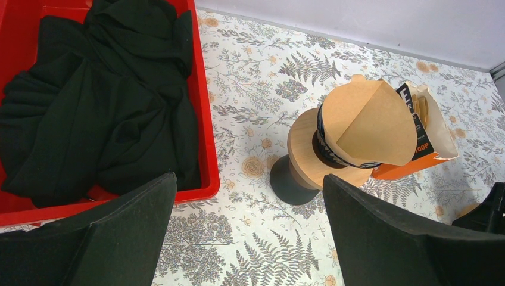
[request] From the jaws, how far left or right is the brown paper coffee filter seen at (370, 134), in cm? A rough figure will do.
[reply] Right 14 centimetres
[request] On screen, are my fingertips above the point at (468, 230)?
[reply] Yes
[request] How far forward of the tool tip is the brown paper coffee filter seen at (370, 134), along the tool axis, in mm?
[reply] About 123 millimetres
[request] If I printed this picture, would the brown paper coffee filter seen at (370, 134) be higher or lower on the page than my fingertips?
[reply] Higher
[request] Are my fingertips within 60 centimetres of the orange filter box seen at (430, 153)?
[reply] Yes
